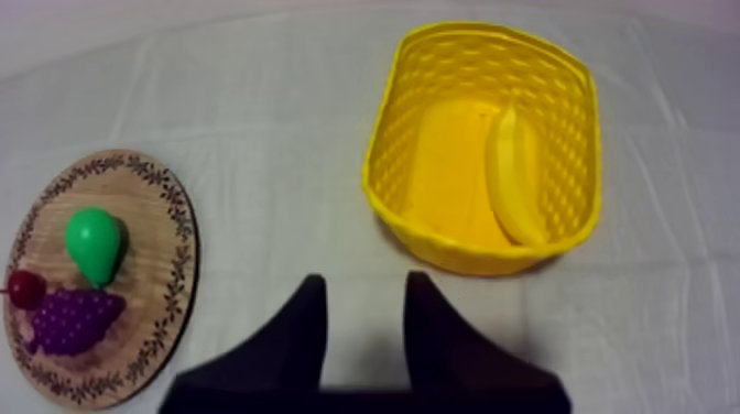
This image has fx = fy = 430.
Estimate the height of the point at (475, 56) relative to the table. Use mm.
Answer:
Roughly 67mm
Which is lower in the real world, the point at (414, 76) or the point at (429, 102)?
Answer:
The point at (429, 102)
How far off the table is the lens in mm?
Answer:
Roughly 370mm
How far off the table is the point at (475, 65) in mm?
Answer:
Roughly 54mm
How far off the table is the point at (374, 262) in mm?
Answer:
Roughly 0mm
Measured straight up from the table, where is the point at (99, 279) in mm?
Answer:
Roughly 19mm
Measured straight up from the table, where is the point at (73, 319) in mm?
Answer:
Roughly 41mm
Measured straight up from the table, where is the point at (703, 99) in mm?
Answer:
Roughly 0mm
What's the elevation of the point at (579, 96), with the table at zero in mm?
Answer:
Roughly 76mm
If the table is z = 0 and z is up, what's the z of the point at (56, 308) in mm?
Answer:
Roughly 48mm
